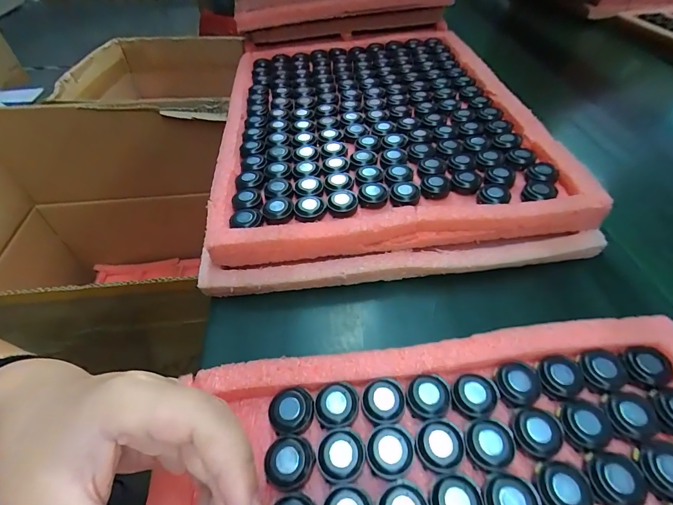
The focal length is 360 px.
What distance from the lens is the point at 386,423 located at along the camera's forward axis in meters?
0.23

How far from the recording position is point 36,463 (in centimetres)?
14.0

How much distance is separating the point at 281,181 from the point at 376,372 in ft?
0.70

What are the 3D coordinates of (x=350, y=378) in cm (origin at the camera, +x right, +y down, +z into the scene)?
(1.0, 8.8, 25.3)

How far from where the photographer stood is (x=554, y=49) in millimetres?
992

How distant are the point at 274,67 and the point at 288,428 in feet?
1.79

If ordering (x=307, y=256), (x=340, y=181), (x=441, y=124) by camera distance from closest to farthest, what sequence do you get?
(x=307, y=256), (x=340, y=181), (x=441, y=124)

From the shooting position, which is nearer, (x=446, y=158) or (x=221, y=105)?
(x=446, y=158)

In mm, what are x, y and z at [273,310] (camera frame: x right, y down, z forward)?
(-60, 55, 343)

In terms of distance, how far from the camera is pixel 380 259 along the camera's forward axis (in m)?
0.33

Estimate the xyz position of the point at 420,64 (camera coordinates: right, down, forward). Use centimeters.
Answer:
(13.0, -29.1, 55.8)

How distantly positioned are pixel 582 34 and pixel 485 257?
3.198 feet

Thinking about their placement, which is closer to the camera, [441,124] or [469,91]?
[441,124]

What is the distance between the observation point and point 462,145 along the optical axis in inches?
15.88

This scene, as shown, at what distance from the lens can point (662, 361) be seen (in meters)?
0.25

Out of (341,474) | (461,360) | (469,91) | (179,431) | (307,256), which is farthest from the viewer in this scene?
(469,91)

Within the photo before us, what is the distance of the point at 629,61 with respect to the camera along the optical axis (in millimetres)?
1013

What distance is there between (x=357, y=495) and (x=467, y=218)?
0.23 metres

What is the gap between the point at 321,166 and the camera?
1.300 feet

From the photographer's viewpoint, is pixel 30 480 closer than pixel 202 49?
Yes

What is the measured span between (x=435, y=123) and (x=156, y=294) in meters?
0.39

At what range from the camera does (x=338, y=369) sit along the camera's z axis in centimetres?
25.5

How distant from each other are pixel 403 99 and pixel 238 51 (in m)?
0.89
